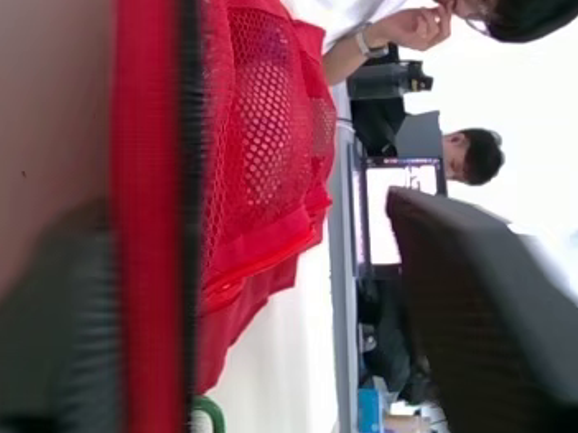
The surface at x=162, y=56 is how far from the camera (millimeters)? Roughly is fine.
About 74 mm
What's the distance to the surface at x=109, y=293 from the camera position (millimeters)? Roughly is fine.
About 70 mm
Distance of the surface at x=424, y=10 from the lens (millimeters)? Roughly is fine.
About 1128 mm
From this vantage point, how far off is the surface at x=511, y=275 (millimeters)? Roughly is fine.
About 75 mm
Where along the depth axis is the surface at x=162, y=172, counting from the camera (millimeters)? Roughly is fine.
About 75 mm
How far does the surface at x=175, y=265 lie from the point of view of this shot (millimeters)? Roughly is fine.
About 77 mm
How far off is the surface at x=178, y=216 from whoever took this picture (millimeters)? Roughly is fine.
About 76 mm
How far apart are the surface at x=424, y=10 and the surface at x=175, y=265 in real space, point to point (millimeters)? Roughly is fine.
About 1139 mm
